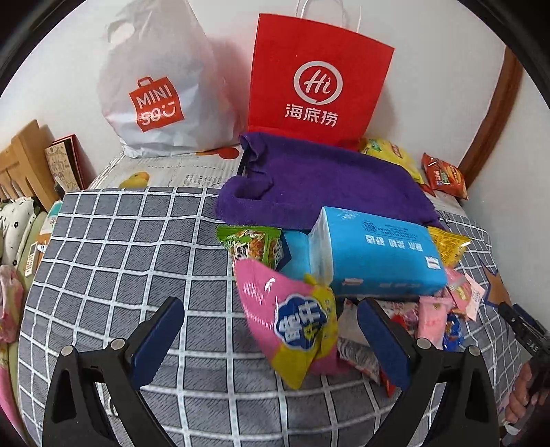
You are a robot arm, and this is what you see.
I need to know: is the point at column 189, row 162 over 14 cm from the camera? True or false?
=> True.
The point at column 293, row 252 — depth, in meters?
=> 0.238 m.
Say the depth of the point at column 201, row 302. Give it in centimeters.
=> 18.7 cm.
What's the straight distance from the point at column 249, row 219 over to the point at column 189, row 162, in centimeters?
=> 18.7 cm.
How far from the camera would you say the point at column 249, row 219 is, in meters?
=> 0.234 m.
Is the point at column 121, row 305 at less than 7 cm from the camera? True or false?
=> False.
